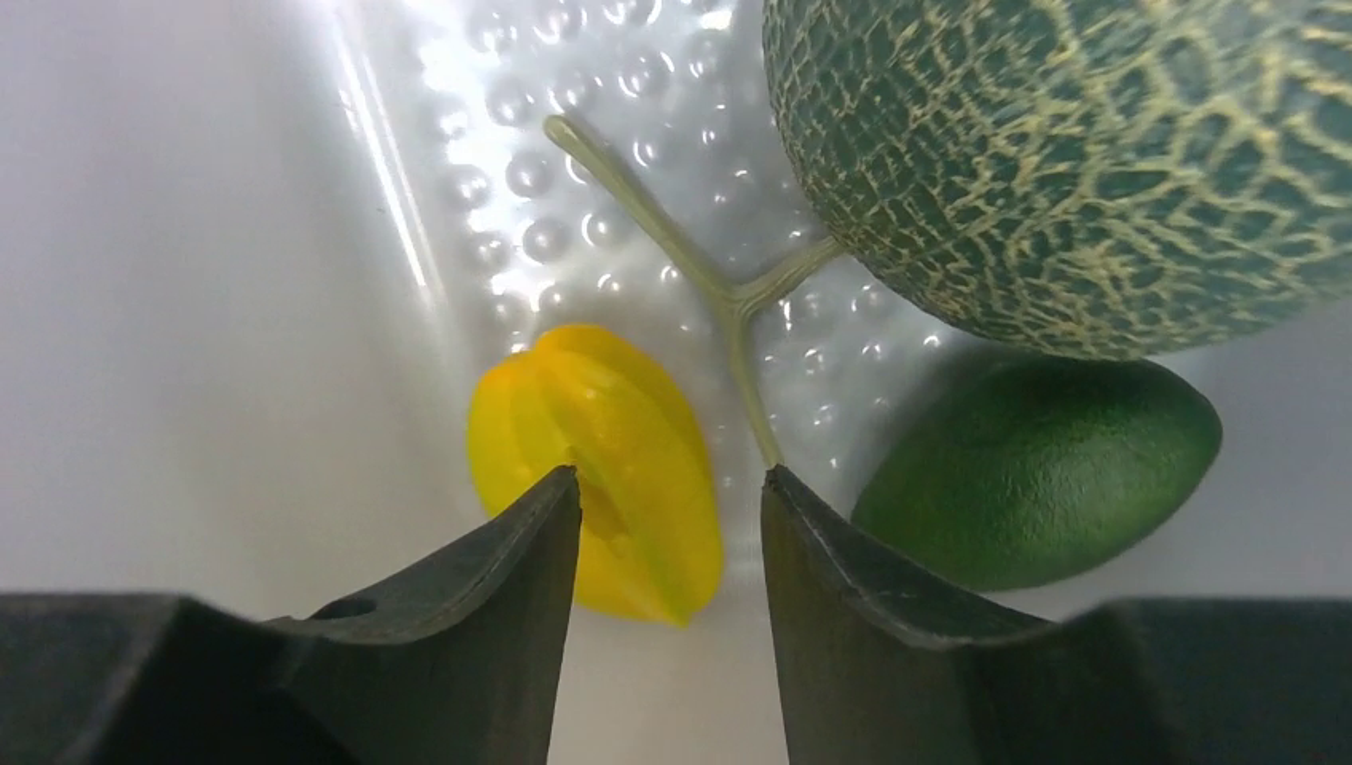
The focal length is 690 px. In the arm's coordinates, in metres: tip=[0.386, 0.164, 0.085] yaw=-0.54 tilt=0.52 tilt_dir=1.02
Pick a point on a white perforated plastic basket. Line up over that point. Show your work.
White perforated plastic basket: at (192, 239)
Where the gripper would land: (667, 440)
Error right in the picture: about -0.098 m
Error up in the picture: about 0.050 m
Picture right, in the arm's axes = (cos(yaw), sin(yaw)) = (cos(-0.54), sin(-0.54)) = (0.858, -0.514)
Picture up, in the arm's axes = (-sin(yaw), cos(yaw)) = (0.514, 0.858)
Move = error right * picture right + error up * picture up = -0.098 * (0.858, -0.514) + 0.050 * (0.514, 0.858) = (-0.058, 0.093) m
Goal = tip + move = (0.386, 0.164) + (-0.058, 0.093) = (0.328, 0.257) m
Length of the move = sqrt((-0.058)^2 + 0.093^2) = 0.110 m
Lined up before moving (within 0.02 m)? 0.110 >= 0.02, so no
